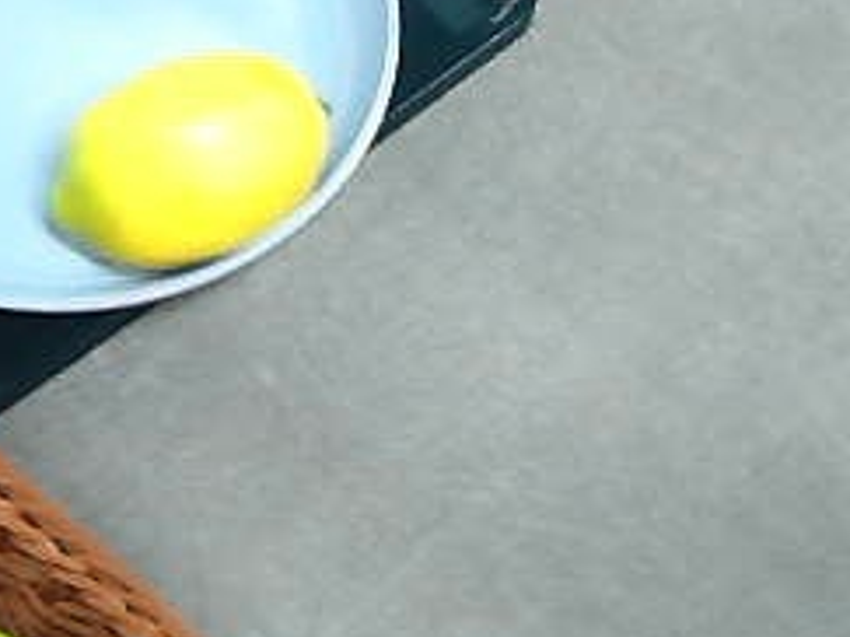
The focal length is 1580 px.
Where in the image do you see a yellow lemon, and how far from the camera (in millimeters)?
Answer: <194, 159>, 427 millimetres
